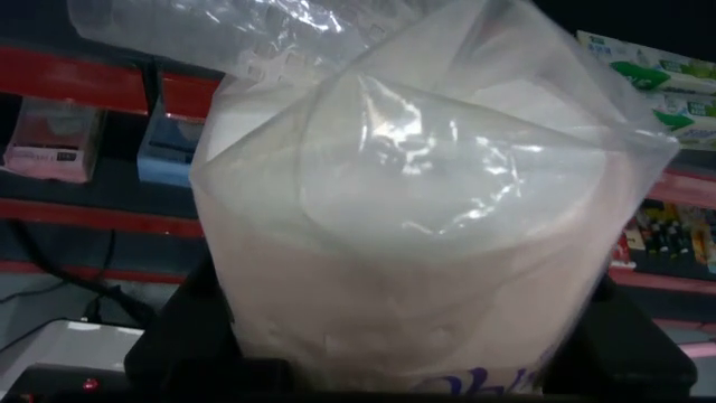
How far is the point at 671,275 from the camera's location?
2.688ft

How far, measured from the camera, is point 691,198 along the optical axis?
1.367ft

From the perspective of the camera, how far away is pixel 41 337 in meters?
0.796

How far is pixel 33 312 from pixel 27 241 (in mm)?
196

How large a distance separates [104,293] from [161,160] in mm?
529

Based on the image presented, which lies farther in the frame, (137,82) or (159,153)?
(159,153)

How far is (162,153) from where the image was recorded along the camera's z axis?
64.9 cm

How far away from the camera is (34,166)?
0.606 metres

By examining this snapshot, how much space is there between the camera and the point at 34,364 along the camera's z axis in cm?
77.6

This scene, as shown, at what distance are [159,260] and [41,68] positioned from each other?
79.3 centimetres

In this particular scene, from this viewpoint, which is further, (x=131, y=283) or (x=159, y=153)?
(x=131, y=283)

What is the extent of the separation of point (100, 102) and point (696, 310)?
1596mm

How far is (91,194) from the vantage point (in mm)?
637

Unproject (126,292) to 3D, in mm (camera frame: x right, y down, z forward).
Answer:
(-614, 250, 969)

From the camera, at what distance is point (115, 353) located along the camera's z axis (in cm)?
80.0

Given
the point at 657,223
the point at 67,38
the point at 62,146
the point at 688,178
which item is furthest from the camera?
the point at 657,223

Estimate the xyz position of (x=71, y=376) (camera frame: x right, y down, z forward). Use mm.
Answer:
(-616, 383, 781)

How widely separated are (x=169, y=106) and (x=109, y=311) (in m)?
0.862

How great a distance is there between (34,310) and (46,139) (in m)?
0.600

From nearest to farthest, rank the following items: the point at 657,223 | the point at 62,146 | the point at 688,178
the point at 688,178
the point at 62,146
the point at 657,223

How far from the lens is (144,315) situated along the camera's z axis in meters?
0.963

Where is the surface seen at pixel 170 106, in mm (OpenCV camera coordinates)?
(-160, -78, 312)
